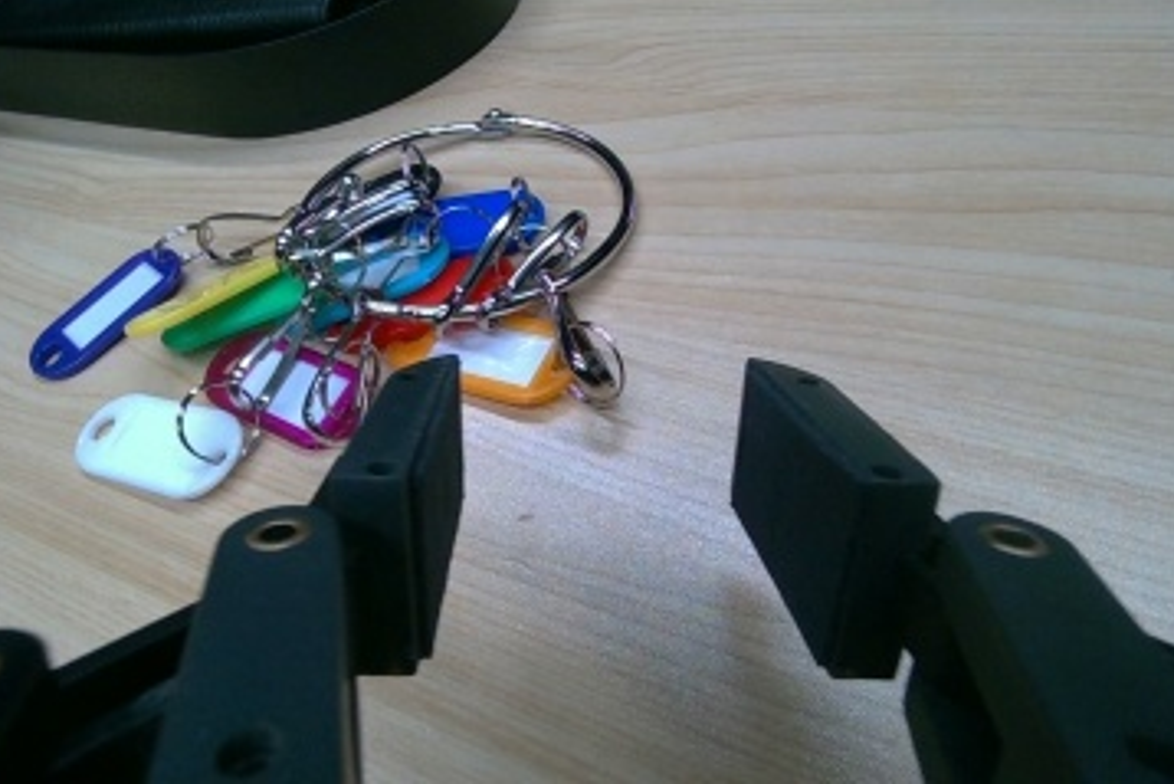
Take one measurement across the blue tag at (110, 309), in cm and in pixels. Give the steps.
Physical span ≈ 4.7 cm
Endpoints: (36, 374), (175, 254)
Span in the image = √((175 - 36)² + (374 - 254)²) = 184 px
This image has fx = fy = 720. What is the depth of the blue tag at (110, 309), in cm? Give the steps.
Distance from the camera = focal length × physical span / span in the image = 720 × 4.7 / 184 = 18.4 cm
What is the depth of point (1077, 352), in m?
0.134
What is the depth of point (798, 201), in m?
0.172
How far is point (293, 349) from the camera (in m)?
0.165
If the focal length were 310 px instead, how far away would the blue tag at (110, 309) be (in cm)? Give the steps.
Distance from the camera = focal length × physical span / span in the image = 310 × 4.7 / 184 = 7.9 cm
